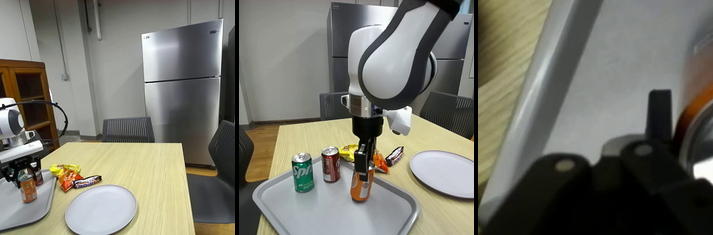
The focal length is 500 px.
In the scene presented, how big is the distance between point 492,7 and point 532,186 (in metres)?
0.161

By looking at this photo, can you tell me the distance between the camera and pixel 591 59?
10.02 inches

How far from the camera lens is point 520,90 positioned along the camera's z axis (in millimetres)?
254

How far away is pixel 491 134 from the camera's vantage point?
0.287 metres

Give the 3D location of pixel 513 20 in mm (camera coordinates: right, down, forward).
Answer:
(-41, -49, 255)

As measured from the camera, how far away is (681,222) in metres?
0.088

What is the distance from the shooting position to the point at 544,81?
24.8cm

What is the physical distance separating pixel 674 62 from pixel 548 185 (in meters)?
0.150

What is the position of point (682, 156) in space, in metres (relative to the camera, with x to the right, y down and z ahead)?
(0.026, 0.011, 0.147)

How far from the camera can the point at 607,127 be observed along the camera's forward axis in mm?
270

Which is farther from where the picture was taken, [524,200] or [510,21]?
[510,21]

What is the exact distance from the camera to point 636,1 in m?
0.237

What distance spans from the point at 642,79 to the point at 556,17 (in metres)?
0.055

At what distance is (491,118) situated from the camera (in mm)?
282

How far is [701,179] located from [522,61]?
18.0cm

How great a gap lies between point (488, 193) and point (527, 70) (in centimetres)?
6.9

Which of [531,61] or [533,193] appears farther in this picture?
[531,61]

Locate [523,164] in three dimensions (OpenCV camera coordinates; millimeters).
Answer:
(-37, 24, 275)

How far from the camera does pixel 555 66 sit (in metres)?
0.247

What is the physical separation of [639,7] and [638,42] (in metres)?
0.018
